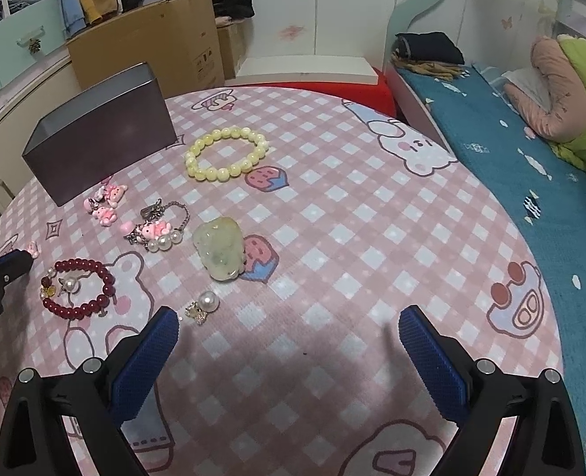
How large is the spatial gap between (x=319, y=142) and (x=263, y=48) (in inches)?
53.69

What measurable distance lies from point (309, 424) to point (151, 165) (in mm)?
231

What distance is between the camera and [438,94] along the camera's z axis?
2.947 feet

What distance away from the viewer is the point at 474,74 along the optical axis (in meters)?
1.086

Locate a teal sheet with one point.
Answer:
(556,183)

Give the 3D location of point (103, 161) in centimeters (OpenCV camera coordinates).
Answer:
(-17.3, -6.9, 20.1)

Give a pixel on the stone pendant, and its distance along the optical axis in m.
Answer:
[220, 254], 0.152 m

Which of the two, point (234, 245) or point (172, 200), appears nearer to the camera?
point (234, 245)

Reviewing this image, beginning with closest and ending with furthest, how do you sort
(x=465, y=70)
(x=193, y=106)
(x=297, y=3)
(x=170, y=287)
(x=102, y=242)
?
(x=170, y=287) → (x=102, y=242) → (x=193, y=106) → (x=297, y=3) → (x=465, y=70)

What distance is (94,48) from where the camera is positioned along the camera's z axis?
53.4 cm

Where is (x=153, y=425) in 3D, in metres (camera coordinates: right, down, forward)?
(-0.071, 0.097, 0.103)

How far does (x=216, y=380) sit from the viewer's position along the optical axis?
120 mm

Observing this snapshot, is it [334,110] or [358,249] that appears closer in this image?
[358,249]

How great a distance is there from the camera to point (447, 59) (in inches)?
37.00

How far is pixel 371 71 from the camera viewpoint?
108.4 cm

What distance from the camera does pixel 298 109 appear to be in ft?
0.847

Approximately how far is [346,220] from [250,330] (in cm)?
9.0

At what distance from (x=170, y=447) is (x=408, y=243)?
7.09 inches

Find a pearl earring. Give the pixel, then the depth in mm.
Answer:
(203, 305), 137 mm

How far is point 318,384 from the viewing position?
11.8cm
